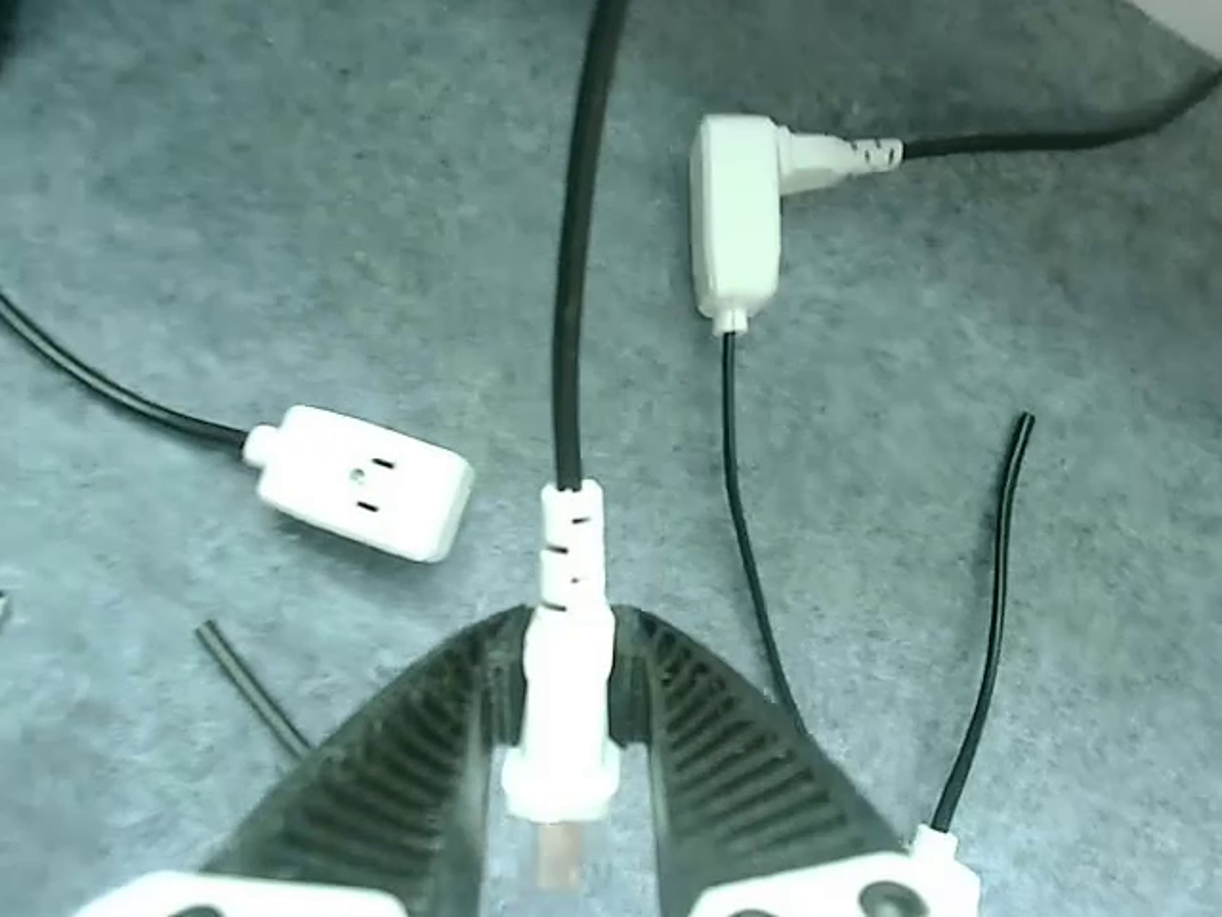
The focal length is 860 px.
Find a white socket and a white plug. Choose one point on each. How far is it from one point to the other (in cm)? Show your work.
White socket: at (361, 480), depth: about 22.5 cm
White plug: at (558, 705), depth: about 11.1 cm
Difference in the image plane: about 6.7 cm
Depth difference = 22.5 - 11.1 = 11.4 cm
Distance = sqrt(difference in the image plane^2 + depth difference^2) = sqrt(6.7^2 + 11.4^2) = 13.2 cm
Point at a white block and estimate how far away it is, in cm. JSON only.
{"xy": [734, 214], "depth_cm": 23.6}
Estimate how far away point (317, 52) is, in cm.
24.9
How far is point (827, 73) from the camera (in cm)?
27.0
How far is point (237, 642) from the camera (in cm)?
24.0
